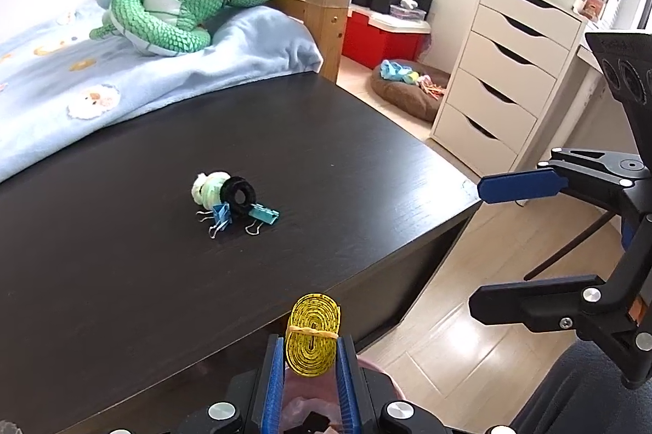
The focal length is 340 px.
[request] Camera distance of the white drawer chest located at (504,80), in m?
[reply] Close to 0.798 meters.
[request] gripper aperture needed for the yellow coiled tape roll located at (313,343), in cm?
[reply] 1.9 centimeters, roughly.
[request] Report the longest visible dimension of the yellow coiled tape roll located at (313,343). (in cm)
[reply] Somewhere around 3.1 centimeters.
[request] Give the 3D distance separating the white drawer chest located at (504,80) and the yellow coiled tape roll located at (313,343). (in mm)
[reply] They're about 1080 millimeters apart.
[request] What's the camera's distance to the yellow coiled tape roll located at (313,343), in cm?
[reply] Maybe 11.9 centimeters.
